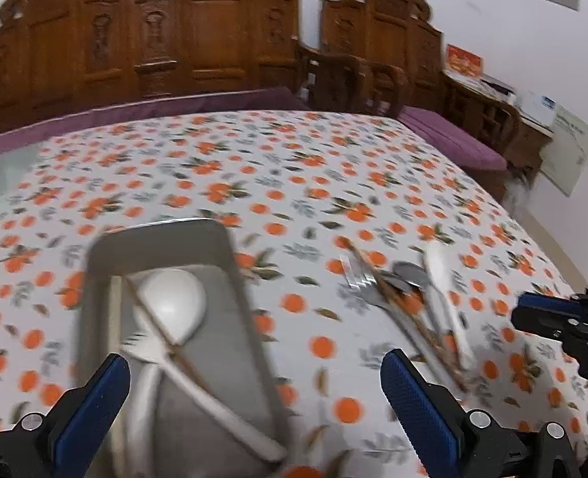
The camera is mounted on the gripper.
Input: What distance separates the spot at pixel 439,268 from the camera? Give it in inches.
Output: About 13.0 in.
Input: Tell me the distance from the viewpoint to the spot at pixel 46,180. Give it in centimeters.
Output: About 37.9 cm.
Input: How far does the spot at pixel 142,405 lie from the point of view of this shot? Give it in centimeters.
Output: About 16.0 cm.
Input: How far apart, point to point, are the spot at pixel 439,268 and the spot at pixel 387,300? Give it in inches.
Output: About 3.5 in.
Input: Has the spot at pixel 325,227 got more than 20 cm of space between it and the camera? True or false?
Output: True.
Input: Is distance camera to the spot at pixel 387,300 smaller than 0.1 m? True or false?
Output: False.
